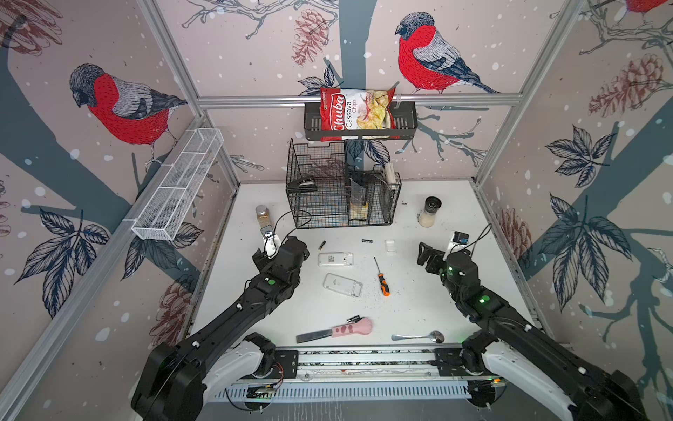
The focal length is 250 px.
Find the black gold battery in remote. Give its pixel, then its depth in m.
(355, 319), 0.824 m
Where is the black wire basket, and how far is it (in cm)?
(319, 189), 89.0 cm
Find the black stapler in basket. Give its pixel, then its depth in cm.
(303, 185), 90.2 cm
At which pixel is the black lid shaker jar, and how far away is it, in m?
(432, 204), 0.992 m
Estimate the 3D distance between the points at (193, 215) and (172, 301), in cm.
30.1
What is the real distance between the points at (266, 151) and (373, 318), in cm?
81.6
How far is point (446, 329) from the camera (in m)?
0.81
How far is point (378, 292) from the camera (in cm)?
88.8
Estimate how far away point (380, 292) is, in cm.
88.6
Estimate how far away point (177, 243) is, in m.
0.86
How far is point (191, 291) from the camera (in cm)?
93.0
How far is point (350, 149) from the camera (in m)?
1.16
